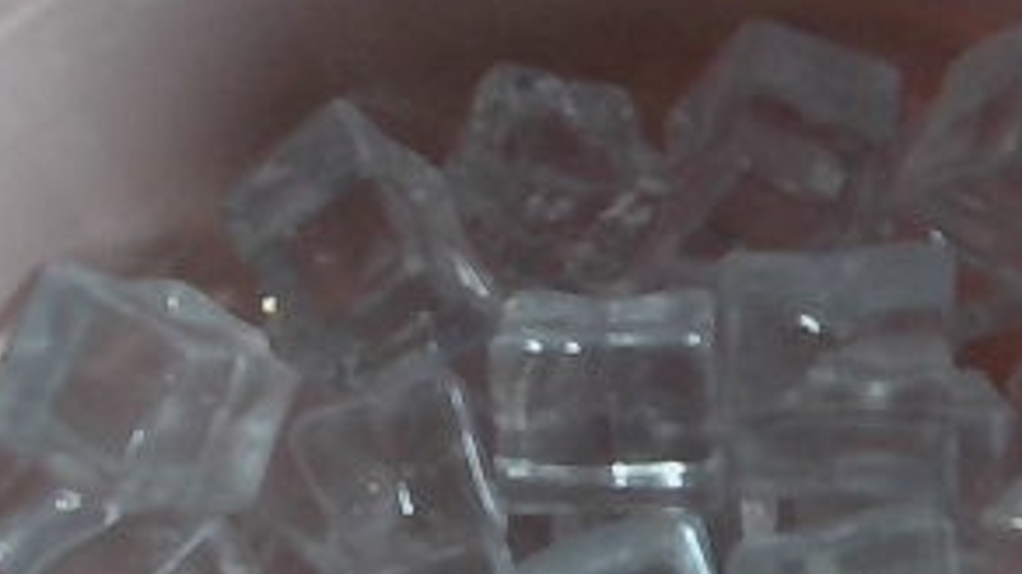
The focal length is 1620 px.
(1) In the robot's view, is the ice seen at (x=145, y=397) narrower than 0.5 inches?
Solution: No.
(2) With the gripper camera fixed, should the ice be shifted right or left to centre it horizontally?
Solution: Right.
